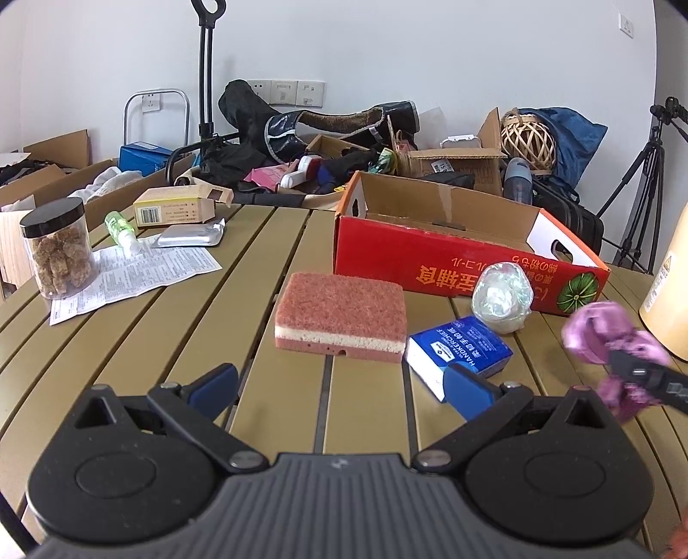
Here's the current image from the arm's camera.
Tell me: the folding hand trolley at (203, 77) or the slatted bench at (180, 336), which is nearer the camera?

the slatted bench

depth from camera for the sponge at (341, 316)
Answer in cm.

24 cm

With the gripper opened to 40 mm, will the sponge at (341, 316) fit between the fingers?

no

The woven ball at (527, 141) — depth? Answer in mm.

787 mm

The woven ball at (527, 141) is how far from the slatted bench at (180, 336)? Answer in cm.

101 cm

